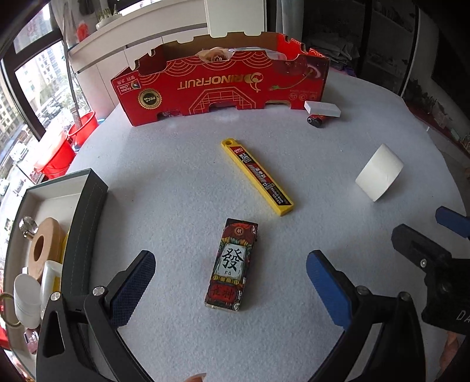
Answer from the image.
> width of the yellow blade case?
0.016 m
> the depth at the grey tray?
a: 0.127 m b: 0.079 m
a: 0.127 m
